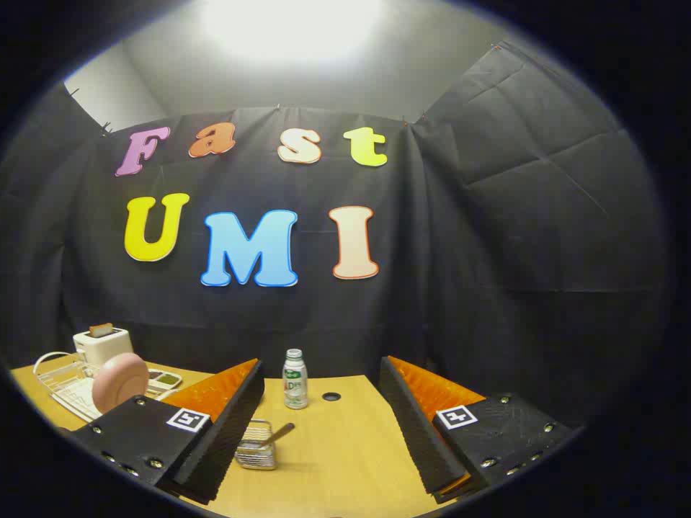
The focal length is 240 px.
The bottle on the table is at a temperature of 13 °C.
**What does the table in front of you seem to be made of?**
The table seems to be made of light-coloured wood.

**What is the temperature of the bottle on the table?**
13 °C

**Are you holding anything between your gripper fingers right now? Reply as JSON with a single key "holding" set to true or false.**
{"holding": false}

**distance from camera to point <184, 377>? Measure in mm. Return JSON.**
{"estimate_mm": 540}

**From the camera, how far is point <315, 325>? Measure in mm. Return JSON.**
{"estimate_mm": 780}

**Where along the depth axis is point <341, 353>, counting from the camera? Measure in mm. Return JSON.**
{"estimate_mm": 779}

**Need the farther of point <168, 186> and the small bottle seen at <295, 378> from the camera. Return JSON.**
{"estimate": "point <168, 186>"}

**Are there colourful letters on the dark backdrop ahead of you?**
Yes, there are colourful letters on the dark backdrop.

